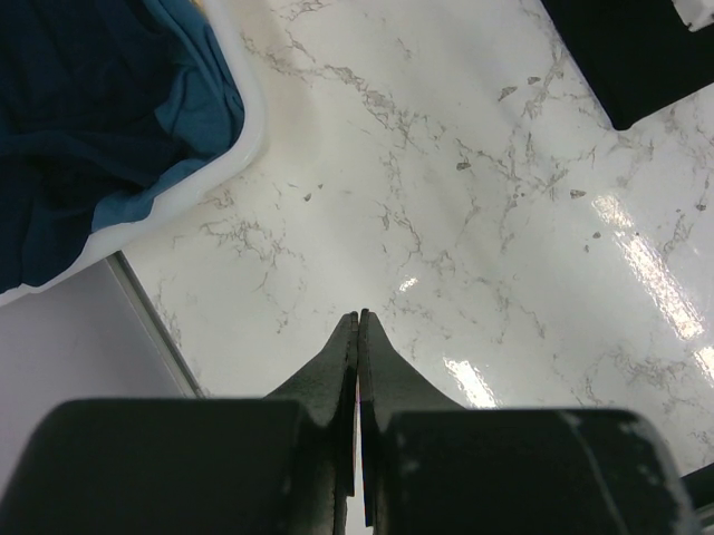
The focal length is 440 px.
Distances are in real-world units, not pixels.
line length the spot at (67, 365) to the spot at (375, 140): 30 cm
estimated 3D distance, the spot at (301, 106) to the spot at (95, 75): 14 cm
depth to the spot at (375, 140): 34 cm
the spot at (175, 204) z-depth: 26 cm
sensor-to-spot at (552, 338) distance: 33 cm
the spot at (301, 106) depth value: 35 cm
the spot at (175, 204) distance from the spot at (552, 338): 28 cm
